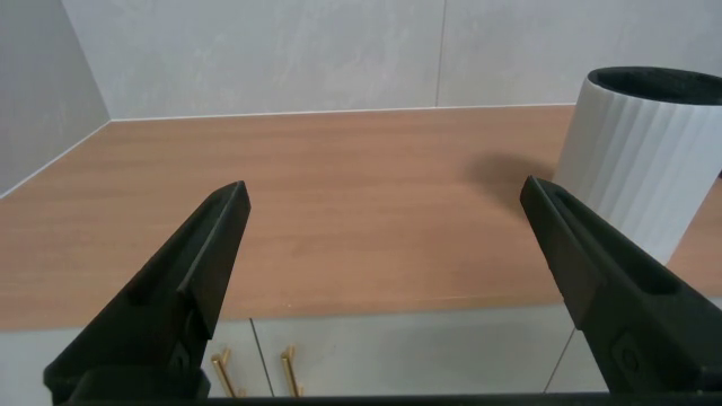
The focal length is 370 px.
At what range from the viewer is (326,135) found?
2.460 ft

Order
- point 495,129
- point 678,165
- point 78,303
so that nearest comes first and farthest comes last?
point 678,165, point 78,303, point 495,129

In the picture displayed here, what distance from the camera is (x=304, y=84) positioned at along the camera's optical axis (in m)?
0.832

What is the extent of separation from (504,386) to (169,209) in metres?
0.542

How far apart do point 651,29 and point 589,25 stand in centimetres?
15.1

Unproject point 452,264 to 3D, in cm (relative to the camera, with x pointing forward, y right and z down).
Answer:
(43.5, 11.1, 6.6)

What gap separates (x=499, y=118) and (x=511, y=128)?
54mm

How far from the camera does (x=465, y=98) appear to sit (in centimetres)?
87.4

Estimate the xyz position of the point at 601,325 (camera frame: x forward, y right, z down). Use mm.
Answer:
(89, 60, 29)

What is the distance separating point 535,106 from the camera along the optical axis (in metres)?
0.888

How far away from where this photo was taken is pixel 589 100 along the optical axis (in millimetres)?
371

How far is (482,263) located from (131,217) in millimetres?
490

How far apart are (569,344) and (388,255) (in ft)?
0.829

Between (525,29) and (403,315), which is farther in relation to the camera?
(525,29)

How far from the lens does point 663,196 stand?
35.0 centimetres

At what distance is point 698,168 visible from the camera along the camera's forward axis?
0.331 meters

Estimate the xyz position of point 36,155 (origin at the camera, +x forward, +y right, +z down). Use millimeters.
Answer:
(657, -584, -97)

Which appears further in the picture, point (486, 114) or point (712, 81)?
point (486, 114)

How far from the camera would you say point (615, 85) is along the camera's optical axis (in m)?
0.396

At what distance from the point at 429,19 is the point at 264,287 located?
655mm

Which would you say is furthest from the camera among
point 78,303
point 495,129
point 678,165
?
point 495,129

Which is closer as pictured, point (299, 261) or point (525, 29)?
point (299, 261)

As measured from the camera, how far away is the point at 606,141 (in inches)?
14.09
